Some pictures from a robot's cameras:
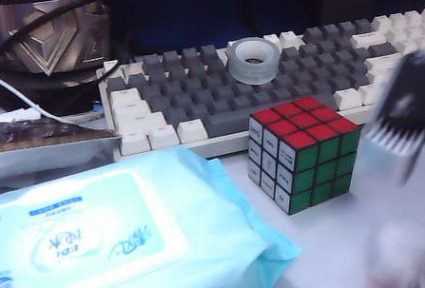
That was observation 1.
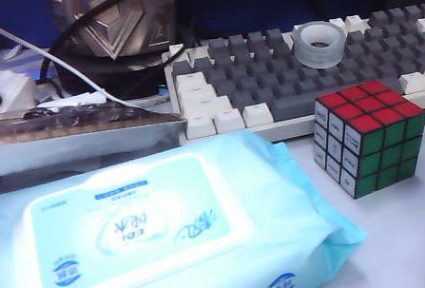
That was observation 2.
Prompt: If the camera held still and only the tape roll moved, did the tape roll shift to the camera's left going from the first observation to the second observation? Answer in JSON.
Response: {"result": "no"}

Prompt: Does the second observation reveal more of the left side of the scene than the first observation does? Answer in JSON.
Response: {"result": "yes"}

